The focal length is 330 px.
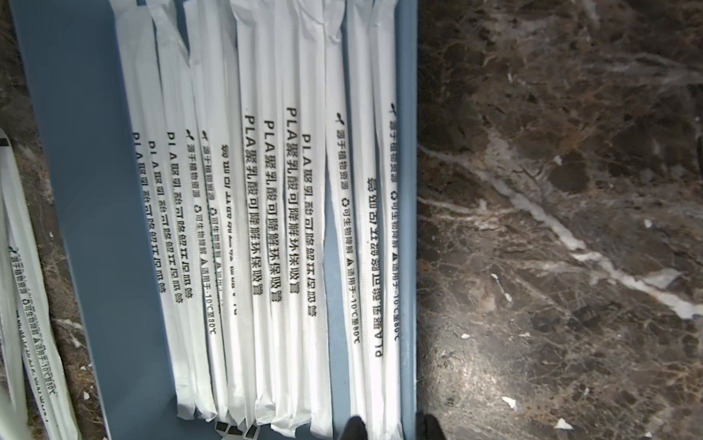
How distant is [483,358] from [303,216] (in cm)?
11.9

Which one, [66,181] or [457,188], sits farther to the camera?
[66,181]

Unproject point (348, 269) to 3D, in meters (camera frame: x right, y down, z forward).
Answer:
(0.000, 0.025, 0.172)

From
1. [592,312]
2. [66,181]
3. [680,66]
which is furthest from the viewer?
[66,181]

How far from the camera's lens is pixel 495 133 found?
0.484 ft

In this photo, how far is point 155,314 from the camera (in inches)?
8.59

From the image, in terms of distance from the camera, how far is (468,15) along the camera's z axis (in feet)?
0.476

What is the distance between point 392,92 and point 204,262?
13.9cm

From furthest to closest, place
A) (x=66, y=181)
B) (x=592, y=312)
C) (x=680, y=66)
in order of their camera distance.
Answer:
(x=66, y=181)
(x=592, y=312)
(x=680, y=66)

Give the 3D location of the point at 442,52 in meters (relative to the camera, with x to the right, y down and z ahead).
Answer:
(0.042, -0.071, 0.151)

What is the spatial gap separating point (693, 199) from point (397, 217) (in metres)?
0.128

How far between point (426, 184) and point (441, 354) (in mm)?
87

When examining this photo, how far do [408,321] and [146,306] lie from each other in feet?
0.536

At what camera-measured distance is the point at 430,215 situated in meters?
0.163

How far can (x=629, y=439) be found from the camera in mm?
144

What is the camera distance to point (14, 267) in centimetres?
26.6

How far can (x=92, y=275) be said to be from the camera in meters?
0.191

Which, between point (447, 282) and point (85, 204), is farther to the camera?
point (85, 204)

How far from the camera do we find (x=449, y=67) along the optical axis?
0.494 ft

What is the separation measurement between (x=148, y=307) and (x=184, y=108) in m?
0.114

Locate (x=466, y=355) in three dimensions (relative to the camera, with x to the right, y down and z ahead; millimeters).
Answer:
(62, 68, 167)

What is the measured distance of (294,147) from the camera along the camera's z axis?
0.569 ft

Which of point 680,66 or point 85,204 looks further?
point 85,204
